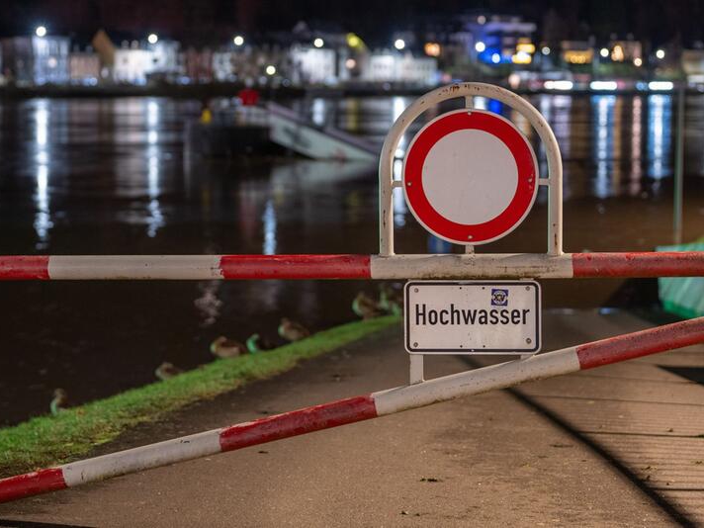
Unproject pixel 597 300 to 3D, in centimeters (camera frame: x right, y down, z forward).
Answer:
(256, 38, 1429)

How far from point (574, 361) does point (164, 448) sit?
4.96 feet

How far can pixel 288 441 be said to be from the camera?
6.73m

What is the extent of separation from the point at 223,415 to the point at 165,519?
2.26 metres

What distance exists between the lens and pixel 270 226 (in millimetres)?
23099

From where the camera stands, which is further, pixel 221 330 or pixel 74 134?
pixel 74 134

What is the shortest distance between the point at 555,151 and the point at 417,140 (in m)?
0.48

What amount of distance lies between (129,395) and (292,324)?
12.6ft

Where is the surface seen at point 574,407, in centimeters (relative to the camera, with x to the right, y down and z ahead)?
(124, 80, 760)

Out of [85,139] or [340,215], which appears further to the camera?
[85,139]

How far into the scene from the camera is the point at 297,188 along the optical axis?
30792 mm

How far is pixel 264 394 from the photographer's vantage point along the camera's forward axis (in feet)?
27.5

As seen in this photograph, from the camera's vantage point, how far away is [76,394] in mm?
10912

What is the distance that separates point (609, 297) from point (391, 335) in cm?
429

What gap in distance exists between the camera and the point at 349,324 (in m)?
12.9

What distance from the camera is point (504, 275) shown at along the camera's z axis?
190 inches

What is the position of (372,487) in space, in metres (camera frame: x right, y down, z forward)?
(0.09, 0.97, 5.90)

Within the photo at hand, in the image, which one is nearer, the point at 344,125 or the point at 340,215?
the point at 340,215

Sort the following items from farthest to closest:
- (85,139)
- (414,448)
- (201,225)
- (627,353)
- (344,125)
(344,125), (85,139), (201,225), (414,448), (627,353)

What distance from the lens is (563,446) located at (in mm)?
6647

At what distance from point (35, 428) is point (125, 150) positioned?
39661 millimetres

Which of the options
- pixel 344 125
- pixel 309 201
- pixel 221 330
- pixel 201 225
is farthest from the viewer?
pixel 344 125

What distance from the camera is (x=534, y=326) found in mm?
4833
